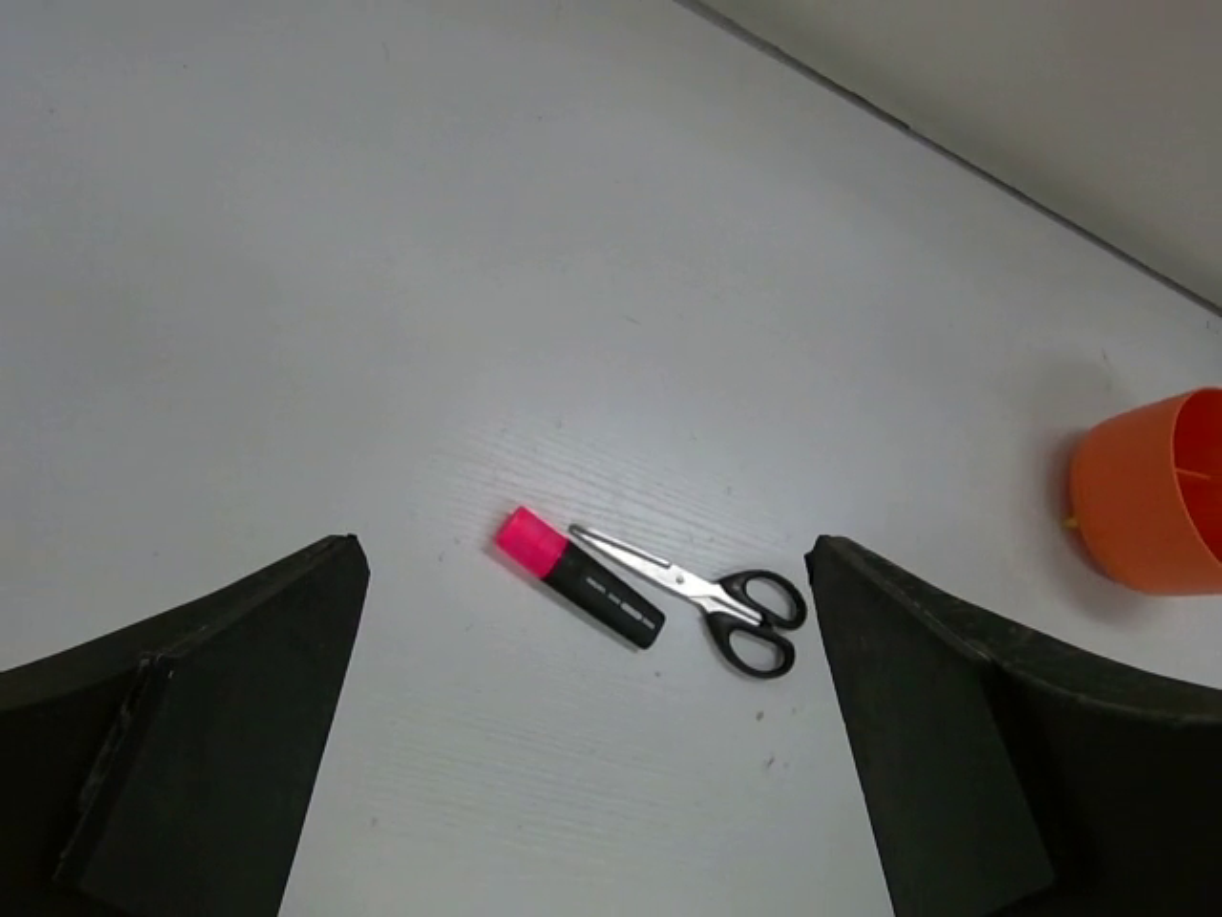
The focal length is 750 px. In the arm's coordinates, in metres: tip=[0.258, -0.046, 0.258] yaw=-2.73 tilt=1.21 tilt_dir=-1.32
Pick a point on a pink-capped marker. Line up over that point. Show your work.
Pink-capped marker: pixel (527, 539)
Going straight down, the gripper lands at: (416, 638)
Offset right in the picture ≈ 0.053 m
Offset up in the picture ≈ 0.051 m
Picture right, in the arm's axes = (cos(yaw), sin(yaw)) = (cos(-2.73), sin(-2.73)) = (-0.916, -0.400)
Picture up, in the arm's axes = (-sin(yaw), cos(yaw)) = (0.400, -0.916)
Move = offset right × picture right + offset up × picture up = 0.053 × (-0.916, -0.400) + 0.051 × (0.400, -0.916) = (-0.028, -0.068) m
Goal = tip + move = (0.258, -0.046) + (-0.028, -0.068) = (0.230, -0.114) m
Distance to move = √((-0.028)² + (-0.068)²) = 0.074 m
Lined up before moving (within 0.02 m)? 0.074 ≥ 0.02, so no
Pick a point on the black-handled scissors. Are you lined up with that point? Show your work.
Black-handled scissors: pixel (732, 610)
Going straight down, the gripper lands at: (416, 638)
Offset right in the picture ≈ 0.182 m
Offset up in the picture ≈ 0.020 m
Picture right, in the arm's axes = (cos(yaw), sin(yaw)) = (cos(-2.73), sin(-2.73)) = (-0.916, -0.400)
Picture up, in the arm's axes = (-sin(yaw), cos(yaw)) = (0.400, -0.916)
Move = offset right × picture right + offset up × picture up = 0.182 × (-0.916, -0.400) + 0.020 × (0.400, -0.916) = (-0.159, -0.091) m
Goal = tip + move = (0.258, -0.046) + (-0.159, -0.091) = (0.099, -0.137) m
Distance to move = √((-0.159)² + (-0.091)²) = 0.183 m
Lined up (within 0.02 m)? 0.183 ≥ 0.02, so no
